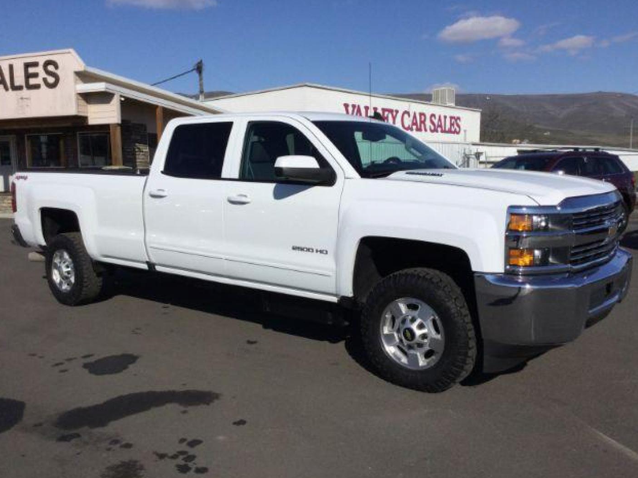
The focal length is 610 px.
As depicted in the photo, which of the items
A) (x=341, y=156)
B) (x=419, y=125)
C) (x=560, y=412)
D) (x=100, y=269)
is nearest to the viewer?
(x=560, y=412)

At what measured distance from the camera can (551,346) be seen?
388 cm

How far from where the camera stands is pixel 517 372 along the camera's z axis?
185 inches

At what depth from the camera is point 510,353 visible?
12.9ft

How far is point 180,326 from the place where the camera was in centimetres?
604

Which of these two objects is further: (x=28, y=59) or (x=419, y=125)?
(x=419, y=125)

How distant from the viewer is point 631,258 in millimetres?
4767

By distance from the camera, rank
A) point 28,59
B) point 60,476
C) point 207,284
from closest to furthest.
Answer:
1. point 60,476
2. point 207,284
3. point 28,59

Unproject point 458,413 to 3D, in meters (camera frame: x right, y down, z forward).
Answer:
(0.91, 1.14, 4.01)

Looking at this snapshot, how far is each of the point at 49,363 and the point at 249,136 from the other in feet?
8.31

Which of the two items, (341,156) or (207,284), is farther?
(207,284)

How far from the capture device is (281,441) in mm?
3642

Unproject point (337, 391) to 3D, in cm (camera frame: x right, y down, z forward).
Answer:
(13, 109, 438)

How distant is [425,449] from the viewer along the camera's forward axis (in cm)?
353

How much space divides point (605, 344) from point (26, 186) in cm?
633

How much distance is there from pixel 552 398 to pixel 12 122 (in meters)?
19.1

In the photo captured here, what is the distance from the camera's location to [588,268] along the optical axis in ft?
13.5

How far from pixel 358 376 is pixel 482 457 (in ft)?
4.57

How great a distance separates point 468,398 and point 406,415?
537 millimetres

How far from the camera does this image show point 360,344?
17.8ft

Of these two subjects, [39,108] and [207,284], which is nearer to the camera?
[207,284]

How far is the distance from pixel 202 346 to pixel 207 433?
1.69m

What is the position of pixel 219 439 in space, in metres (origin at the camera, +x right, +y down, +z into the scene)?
(-0.60, 1.21, 3.69)
